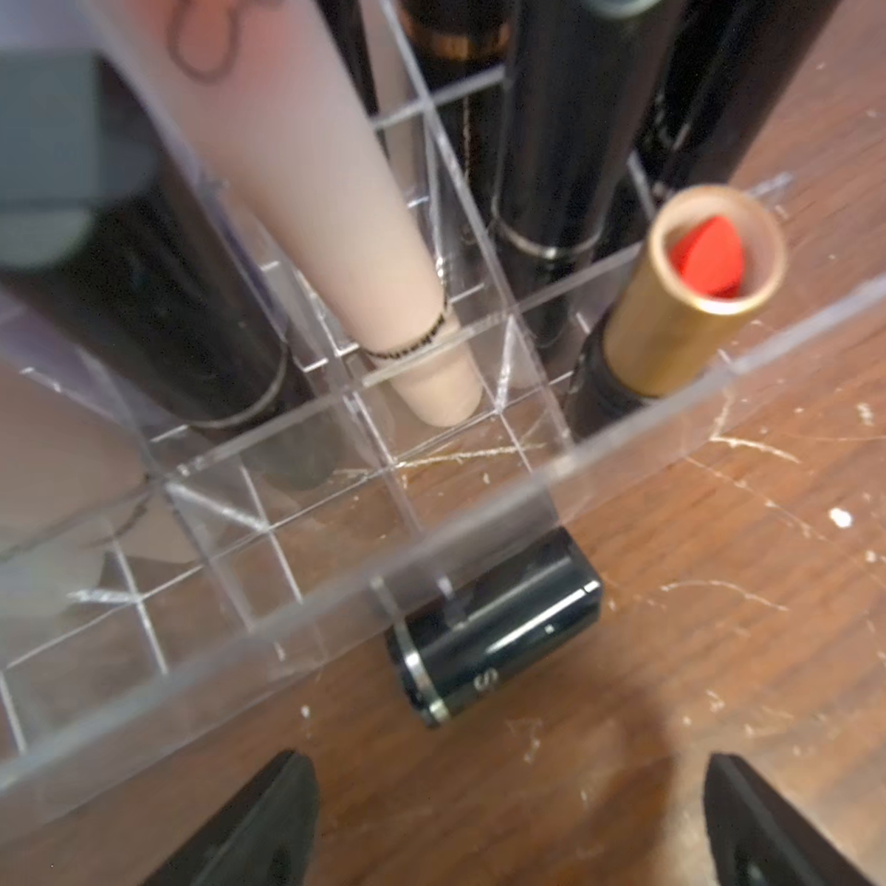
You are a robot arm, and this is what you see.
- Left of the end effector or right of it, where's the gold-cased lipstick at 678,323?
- Right
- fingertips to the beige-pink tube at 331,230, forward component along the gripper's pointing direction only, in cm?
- Approx. 1.3 cm
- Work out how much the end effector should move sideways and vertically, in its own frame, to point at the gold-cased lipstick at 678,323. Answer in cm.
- 2.3 cm to the right, 7.5 cm up
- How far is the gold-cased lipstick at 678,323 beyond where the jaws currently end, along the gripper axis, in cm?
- Approx. 0.6 cm
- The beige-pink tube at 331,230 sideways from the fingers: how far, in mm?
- 24 mm to the left
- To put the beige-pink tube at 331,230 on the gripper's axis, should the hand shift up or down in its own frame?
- Up
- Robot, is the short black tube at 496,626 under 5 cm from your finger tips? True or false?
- True
